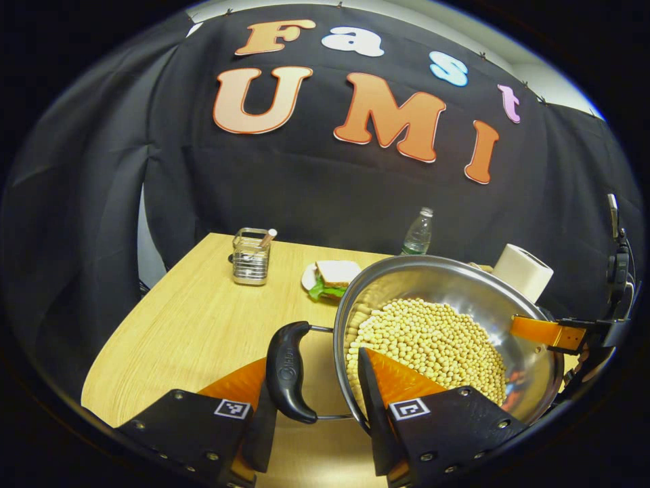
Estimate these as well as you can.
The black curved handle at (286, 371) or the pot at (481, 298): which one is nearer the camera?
The black curved handle.

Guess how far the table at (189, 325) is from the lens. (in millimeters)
275 mm.

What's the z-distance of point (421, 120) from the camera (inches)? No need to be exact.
22 in.

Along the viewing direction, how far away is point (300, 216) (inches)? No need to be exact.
28 in.

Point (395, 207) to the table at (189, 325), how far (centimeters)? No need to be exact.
69 cm.

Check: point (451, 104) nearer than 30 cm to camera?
No.

